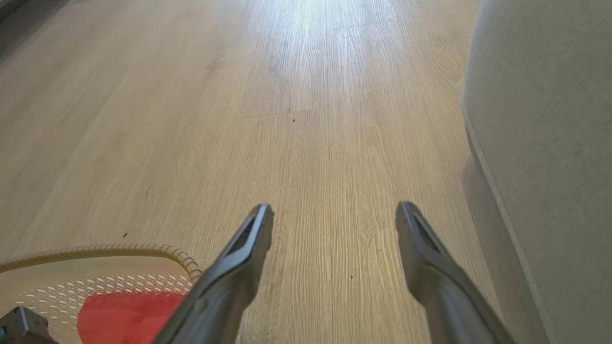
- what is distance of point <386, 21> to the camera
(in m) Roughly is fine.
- 0.73 m.
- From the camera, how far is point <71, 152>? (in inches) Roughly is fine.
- 27 in.
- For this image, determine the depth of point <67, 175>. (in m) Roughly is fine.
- 0.64 m.
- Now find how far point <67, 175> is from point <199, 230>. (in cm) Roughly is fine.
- 36 cm.
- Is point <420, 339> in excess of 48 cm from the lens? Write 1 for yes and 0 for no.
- 0
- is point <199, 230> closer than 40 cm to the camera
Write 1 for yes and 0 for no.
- 0
